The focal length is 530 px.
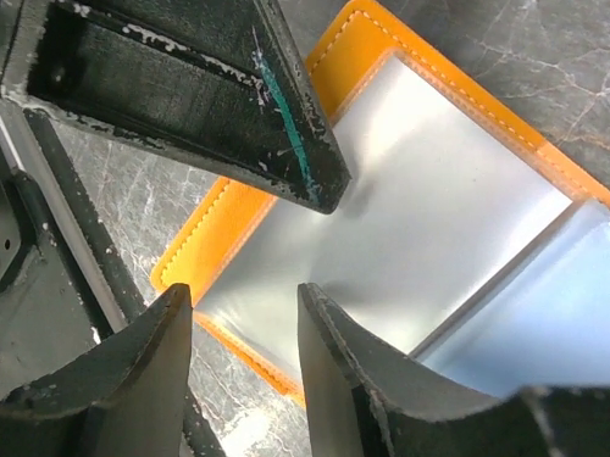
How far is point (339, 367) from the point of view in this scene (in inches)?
3.42

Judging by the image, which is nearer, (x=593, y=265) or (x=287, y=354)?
(x=593, y=265)

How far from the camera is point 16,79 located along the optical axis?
105 millimetres

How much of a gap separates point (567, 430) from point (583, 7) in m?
0.143

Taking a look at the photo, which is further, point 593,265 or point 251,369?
point 251,369

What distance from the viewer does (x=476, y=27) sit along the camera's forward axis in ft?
0.524

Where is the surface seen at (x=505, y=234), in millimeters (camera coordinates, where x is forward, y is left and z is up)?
(138, -50, -2)

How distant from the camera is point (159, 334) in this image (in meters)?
0.099

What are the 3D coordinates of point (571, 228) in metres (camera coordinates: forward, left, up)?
(0.130, -0.062, 0.000)

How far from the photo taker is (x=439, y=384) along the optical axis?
7.9 centimetres

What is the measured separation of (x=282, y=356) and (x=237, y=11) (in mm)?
99

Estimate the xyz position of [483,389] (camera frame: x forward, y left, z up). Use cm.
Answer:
(13.9, -4.5, -4.1)

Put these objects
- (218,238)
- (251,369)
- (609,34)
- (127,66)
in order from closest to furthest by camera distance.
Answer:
1. (127,66)
2. (609,34)
3. (218,238)
4. (251,369)

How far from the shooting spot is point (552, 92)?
0.148 meters

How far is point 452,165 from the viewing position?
0.464 feet

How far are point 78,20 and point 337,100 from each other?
0.073 meters

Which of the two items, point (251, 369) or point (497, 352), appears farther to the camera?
point (251, 369)

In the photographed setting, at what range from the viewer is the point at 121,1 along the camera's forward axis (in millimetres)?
117

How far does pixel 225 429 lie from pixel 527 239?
0.129 meters

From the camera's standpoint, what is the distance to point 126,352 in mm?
90

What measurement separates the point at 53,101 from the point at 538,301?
0.123m

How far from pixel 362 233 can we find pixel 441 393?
0.080m

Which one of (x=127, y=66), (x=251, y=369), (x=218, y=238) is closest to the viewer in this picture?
(x=127, y=66)
